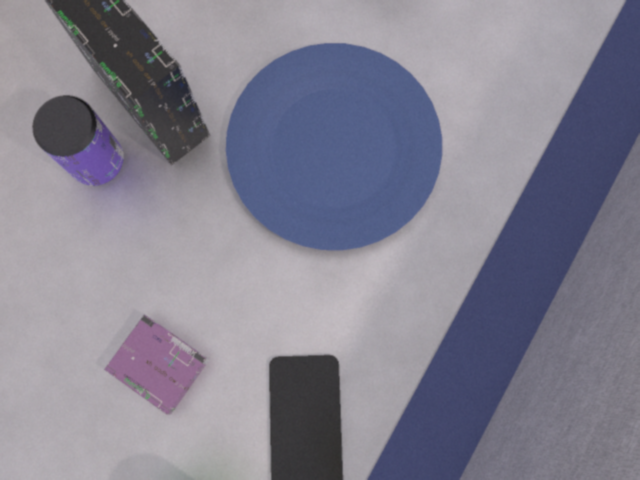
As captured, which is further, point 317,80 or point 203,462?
point 317,80

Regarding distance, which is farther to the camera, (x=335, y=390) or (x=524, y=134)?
(x=524, y=134)

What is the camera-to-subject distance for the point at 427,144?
0.940 metres

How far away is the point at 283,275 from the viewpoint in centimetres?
92.5

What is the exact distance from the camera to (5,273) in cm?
92.8

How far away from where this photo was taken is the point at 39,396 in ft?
2.956

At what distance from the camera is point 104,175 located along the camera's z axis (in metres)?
0.921

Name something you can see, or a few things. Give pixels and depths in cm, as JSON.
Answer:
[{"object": "plate", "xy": [334, 146], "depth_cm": 95.1}, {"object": "can", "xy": [77, 140], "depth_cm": 83.1}]

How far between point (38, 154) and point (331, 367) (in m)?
0.420

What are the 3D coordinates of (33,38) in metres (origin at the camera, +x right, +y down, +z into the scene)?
(-0.344, -0.242, 0.984)

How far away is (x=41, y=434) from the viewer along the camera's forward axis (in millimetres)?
893

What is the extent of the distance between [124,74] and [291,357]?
349 mm

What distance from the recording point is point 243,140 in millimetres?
943

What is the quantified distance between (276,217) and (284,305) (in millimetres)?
99

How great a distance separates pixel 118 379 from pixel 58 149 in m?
0.250

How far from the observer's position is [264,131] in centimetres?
95.1

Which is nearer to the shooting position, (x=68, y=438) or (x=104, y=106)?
(x=68, y=438)

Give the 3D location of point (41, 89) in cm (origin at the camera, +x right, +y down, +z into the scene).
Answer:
(-33.0, -17.8, 97.1)
